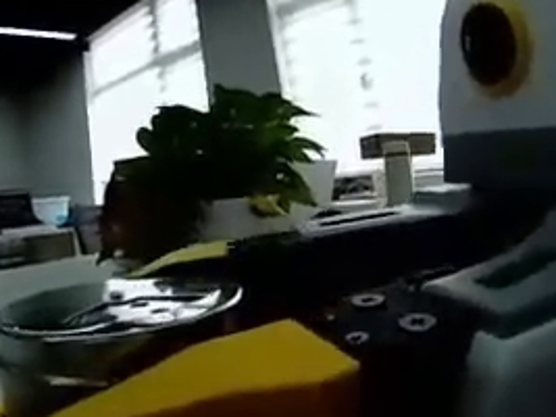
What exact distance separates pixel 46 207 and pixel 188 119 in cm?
277.1

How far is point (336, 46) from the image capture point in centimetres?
250.3

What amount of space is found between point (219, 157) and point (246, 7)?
89.58 inches

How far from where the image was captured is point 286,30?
105.57 inches

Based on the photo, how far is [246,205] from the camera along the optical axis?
852mm

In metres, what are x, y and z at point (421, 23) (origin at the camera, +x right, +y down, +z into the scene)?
(0.846, -0.969, 2.175)

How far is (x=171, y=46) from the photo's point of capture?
330.7 centimetres

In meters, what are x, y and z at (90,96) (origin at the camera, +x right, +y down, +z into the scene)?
(-1.840, -1.146, 4.026)

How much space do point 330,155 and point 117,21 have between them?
2.462 meters

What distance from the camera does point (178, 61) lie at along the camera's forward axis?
3289mm

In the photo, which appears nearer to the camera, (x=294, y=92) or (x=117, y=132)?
(x=294, y=92)

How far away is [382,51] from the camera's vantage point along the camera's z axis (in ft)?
7.688

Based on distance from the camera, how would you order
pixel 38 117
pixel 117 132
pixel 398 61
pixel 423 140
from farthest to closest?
1. pixel 38 117
2. pixel 117 132
3. pixel 398 61
4. pixel 423 140

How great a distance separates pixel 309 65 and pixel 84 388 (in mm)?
2735

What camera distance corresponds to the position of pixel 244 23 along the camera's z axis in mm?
2786

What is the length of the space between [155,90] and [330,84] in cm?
164.0

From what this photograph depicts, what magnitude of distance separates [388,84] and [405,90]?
0.347ft

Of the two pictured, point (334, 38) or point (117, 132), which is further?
point (117, 132)

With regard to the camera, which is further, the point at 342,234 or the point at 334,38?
the point at 334,38

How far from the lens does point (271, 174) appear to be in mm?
902

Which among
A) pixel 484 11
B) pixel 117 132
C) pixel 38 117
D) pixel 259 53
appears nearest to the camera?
pixel 484 11

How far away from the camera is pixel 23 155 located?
4.694m

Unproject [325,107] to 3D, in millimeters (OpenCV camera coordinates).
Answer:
(307, -596, 2601)
